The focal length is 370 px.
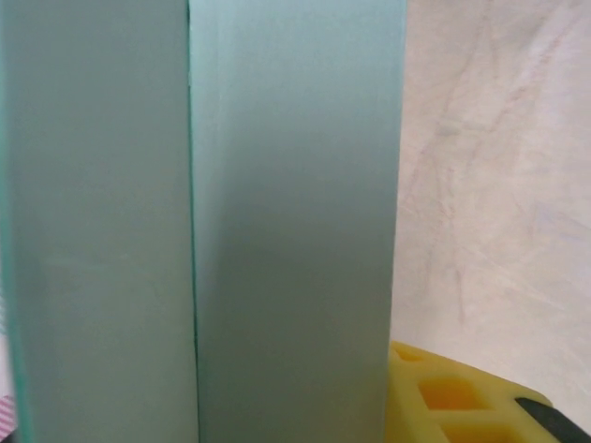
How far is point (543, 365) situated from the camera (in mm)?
168

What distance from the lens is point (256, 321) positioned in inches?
2.41

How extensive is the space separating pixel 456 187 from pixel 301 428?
0.518ft

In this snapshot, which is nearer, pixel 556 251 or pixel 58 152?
pixel 58 152

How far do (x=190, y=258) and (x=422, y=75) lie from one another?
0.183 metres

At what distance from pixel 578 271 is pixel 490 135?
0.072 meters

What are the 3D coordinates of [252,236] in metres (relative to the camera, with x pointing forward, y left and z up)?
(0.060, 0.007, -0.002)

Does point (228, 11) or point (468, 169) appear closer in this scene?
point (228, 11)

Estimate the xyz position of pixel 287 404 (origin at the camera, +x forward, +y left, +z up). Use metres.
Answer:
(0.063, 0.001, -0.031)

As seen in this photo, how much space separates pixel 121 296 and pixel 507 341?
18.3 centimetres

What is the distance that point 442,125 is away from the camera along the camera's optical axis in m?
0.192

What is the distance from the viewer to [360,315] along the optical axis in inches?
2.52

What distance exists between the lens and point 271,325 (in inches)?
2.43

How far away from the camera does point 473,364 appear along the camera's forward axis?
18.4 centimetres

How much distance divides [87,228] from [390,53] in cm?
5.3

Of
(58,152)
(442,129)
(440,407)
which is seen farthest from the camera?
(442,129)

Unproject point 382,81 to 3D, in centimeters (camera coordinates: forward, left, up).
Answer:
(6.1, -1.4, 2.3)

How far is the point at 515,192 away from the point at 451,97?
5.7 centimetres

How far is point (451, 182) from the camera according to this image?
19.0 cm

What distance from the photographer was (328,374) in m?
0.063

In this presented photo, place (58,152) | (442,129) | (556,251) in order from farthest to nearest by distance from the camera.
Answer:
(442,129) → (556,251) → (58,152)

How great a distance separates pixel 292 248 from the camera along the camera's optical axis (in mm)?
61
